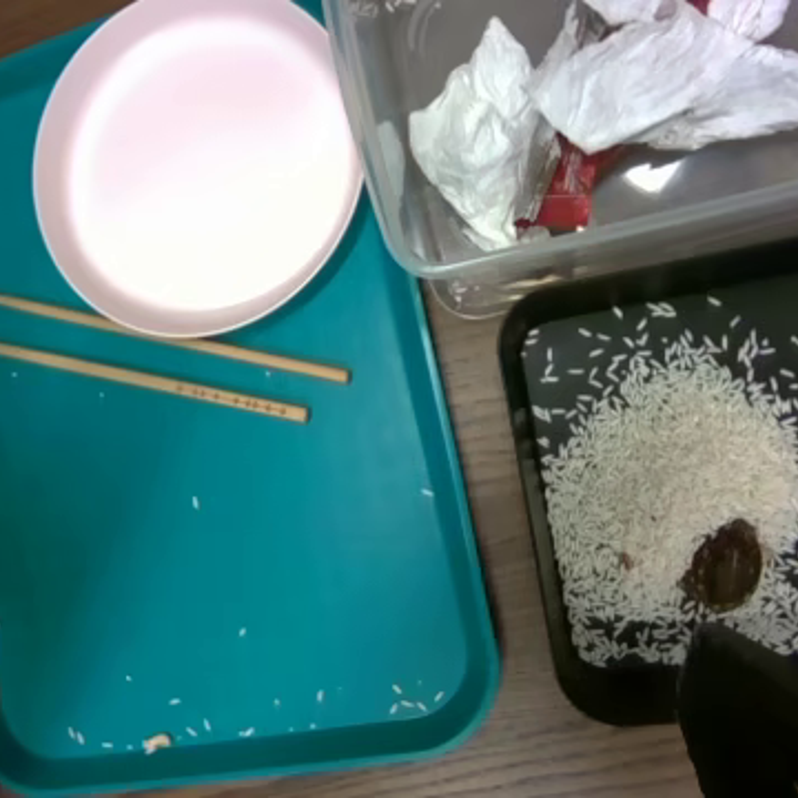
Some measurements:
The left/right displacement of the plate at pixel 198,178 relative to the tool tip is 7.6 cm left.
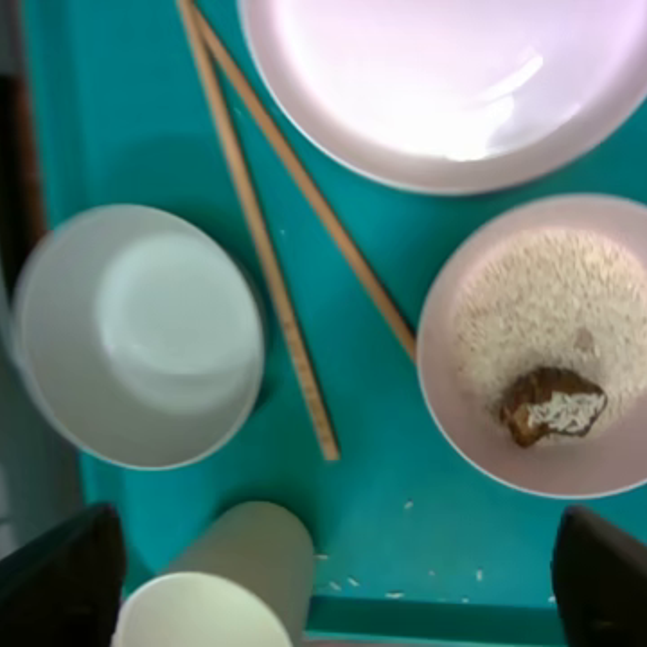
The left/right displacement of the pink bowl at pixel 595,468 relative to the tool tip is 10.9 cm right.
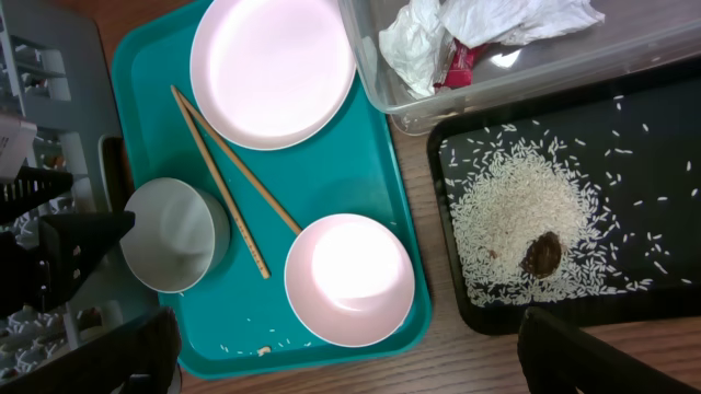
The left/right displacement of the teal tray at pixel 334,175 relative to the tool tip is 1.5 cm left.
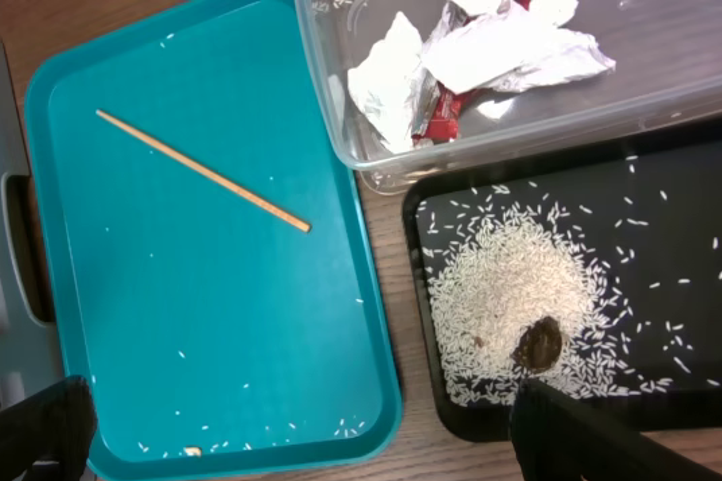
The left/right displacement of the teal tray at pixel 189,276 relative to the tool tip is 10.3 cm left.
